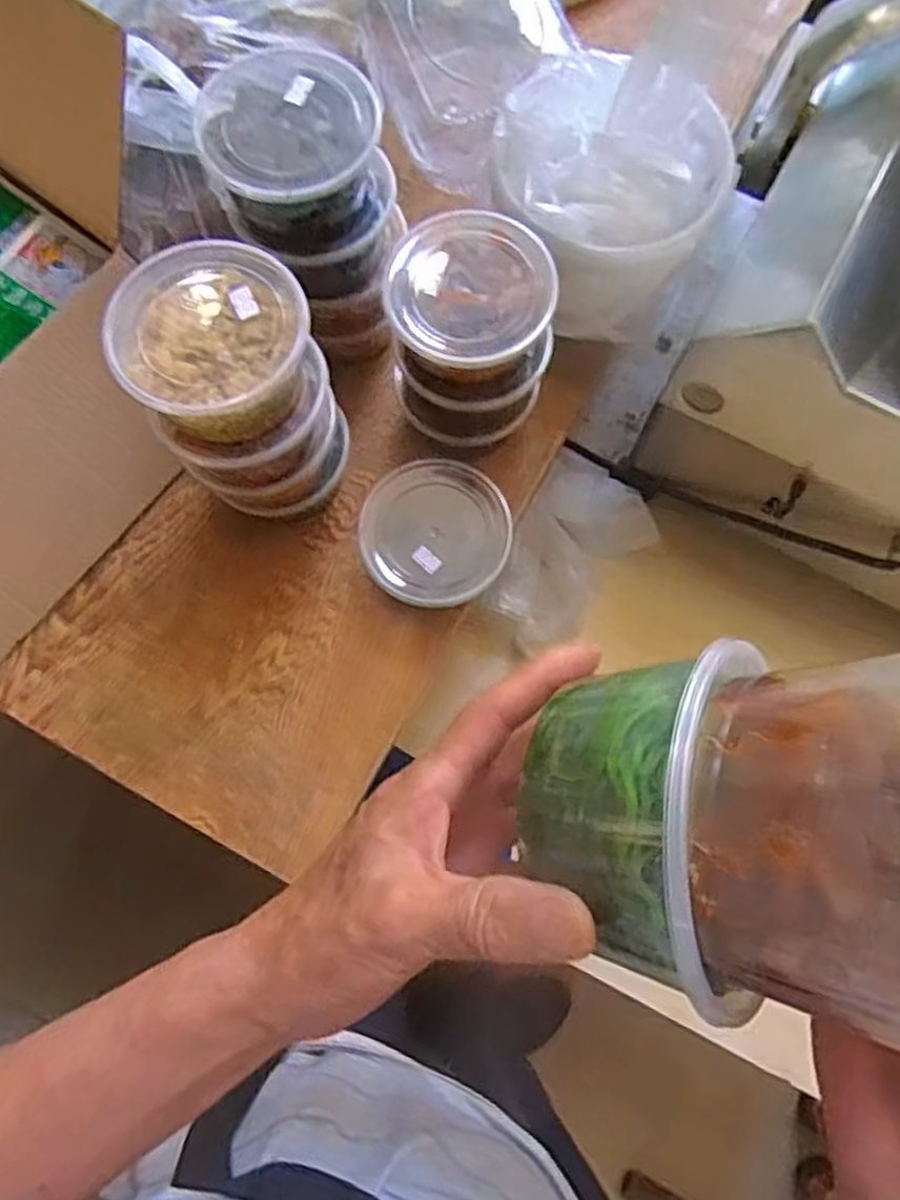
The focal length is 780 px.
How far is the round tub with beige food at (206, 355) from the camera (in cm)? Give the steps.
Endpoints: (101, 337), (310, 337)
Physical size ≈ 12.4 cm
Size in pixels = 310 - 101 = 209 px
Depth = focal length * physical size / size in pixels = 780 * 12.4 / 209 = 46.3 cm
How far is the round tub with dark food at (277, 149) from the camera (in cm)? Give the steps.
Endpoints: (287, 45), (287, 251)
Physical size ≈ 13.4 cm
Size in pixels = 251 - 45 = 206 px
Depth = focal length * physical size / size in pixels = 780 * 13.4 / 206 = 50.7 cm
